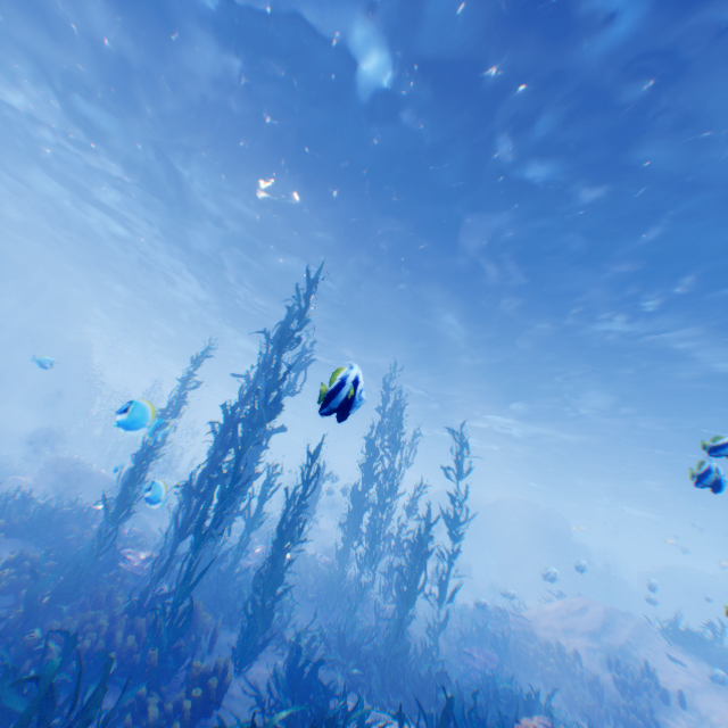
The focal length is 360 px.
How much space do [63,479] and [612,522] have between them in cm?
5775

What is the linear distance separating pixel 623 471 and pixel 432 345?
68.0 feet

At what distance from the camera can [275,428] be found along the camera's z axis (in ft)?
38.5

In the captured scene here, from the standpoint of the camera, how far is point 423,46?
762cm

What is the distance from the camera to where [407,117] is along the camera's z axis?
904 cm

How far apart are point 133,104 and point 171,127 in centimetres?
114

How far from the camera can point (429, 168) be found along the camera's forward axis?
10117mm

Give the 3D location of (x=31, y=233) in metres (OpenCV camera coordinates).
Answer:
(-20.27, -7.93, 22.17)

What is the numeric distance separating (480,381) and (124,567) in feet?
59.9

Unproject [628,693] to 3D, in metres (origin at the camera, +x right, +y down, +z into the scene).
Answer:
(7.75, 9.65, 10.66)

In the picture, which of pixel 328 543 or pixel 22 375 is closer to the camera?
pixel 328 543

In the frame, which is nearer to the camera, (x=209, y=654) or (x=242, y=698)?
(x=242, y=698)

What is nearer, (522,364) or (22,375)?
(522,364)

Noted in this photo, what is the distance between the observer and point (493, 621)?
47.9ft

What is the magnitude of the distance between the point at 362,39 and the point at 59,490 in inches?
776

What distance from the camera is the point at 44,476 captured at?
621 inches

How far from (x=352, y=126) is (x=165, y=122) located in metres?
6.33

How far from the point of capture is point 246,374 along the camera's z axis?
38.2 ft

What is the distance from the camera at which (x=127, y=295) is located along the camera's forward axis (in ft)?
87.5

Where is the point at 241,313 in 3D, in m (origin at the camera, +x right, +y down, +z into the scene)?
(-7.80, -3.23, 23.22)

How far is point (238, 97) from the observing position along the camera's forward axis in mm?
9945

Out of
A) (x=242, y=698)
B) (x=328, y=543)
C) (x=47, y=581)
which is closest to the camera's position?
(x=242, y=698)

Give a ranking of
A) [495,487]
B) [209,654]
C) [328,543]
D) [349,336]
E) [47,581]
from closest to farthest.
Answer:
[47,581]
[209,654]
[349,336]
[328,543]
[495,487]
